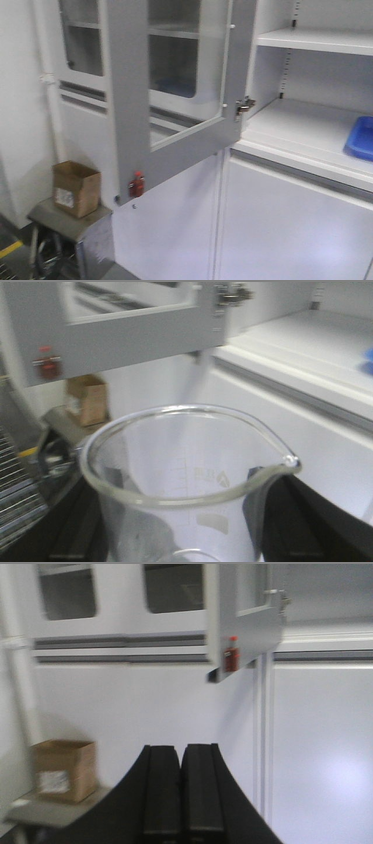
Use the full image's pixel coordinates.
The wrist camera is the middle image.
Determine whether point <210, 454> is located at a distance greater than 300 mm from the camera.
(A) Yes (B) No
B
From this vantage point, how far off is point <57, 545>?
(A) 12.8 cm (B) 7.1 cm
B
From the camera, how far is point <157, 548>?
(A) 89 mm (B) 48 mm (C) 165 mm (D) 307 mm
A
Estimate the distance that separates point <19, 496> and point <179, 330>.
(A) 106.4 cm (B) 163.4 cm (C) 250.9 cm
A
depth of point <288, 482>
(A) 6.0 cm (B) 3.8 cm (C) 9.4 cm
C
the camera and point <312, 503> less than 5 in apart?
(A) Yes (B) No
A
